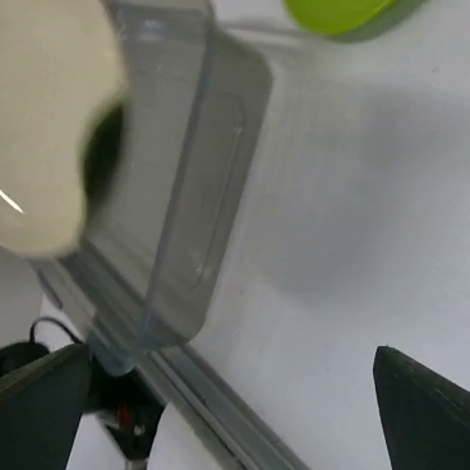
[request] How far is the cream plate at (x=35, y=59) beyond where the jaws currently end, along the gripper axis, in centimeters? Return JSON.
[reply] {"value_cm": 17.6}
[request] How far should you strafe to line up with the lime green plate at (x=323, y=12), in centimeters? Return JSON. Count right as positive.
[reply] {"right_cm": 5.7}
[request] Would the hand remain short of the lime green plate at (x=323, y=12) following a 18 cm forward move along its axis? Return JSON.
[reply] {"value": true}
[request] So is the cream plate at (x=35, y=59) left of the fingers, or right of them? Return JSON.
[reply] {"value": "left"}
